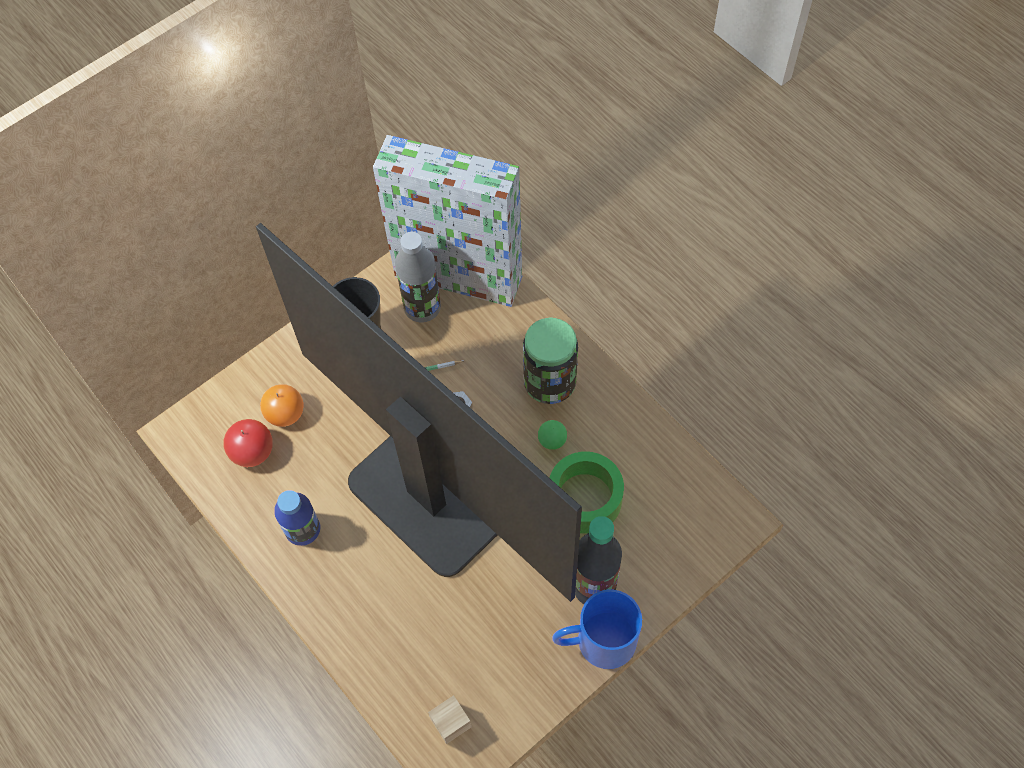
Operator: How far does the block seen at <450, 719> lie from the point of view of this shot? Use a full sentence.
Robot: The block seen at <450, 719> is at a depth of 1.57 meters.
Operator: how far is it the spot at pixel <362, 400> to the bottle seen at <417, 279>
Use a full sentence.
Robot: From the spot at pixel <362, 400> to the bottle seen at <417, 279> it is 0.21 meters.
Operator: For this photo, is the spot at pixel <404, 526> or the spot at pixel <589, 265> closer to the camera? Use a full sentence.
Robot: In this photo, of the spot at pixel <404, 526> and the spot at pixel <589, 265>, the one closer to the camera is the spot at pixel <404, 526>.
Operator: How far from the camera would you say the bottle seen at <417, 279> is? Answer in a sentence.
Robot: The distance from the camera to the bottle seen at <417, 279> comes out to 1.77 meters.
